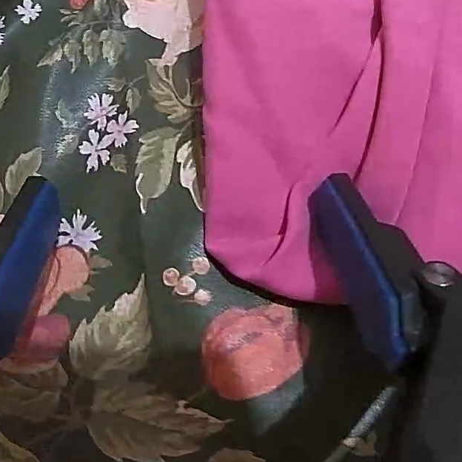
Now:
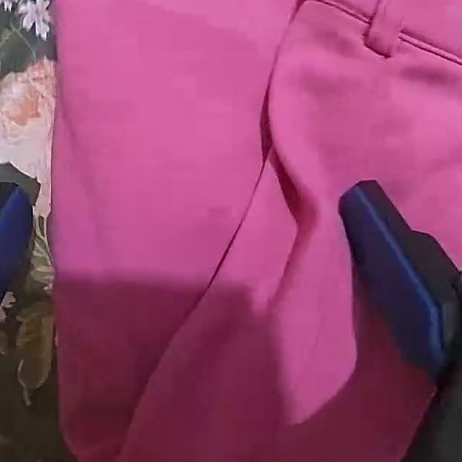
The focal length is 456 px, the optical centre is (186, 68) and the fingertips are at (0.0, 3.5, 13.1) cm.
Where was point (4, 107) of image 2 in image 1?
out of view
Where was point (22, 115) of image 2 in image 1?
out of view
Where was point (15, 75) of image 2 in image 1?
out of view
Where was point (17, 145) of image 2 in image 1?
[146, 15]
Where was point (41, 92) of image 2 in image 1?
out of view
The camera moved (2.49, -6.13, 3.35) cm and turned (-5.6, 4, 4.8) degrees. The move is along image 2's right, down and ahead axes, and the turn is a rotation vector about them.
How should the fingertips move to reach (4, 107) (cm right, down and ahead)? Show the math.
Match in image 1: out of view, so can't triangulate
Depth by eye ≈ 14.4 cm
Right of the camera ≈ -6.1 cm
Down from the camera ≈ 1.3 cm
Offset = (right, down, depth) - fingertips = (-6.1, 1.3, 14.4) - (0.0, 3.5, 13.1) = (-6.1, -2.2, 1.3) cm
If I closed now, would that point be between the fingertips? no
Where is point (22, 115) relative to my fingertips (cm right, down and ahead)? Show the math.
Match in image 1: out of view, so can't triangulate
Depth by eye ≈ 14.4 cm
Right of the camera ≈ -5.5 cm
Down from the camera ≈ 1.6 cm
Offset = (right, down, depth) - fingertips = (-5.5, 1.6, 14.4) - (0.0, 3.5, 13.1) = (-5.5, -1.9, 1.3) cm
If I closed now, would that point be between the fingertips? no
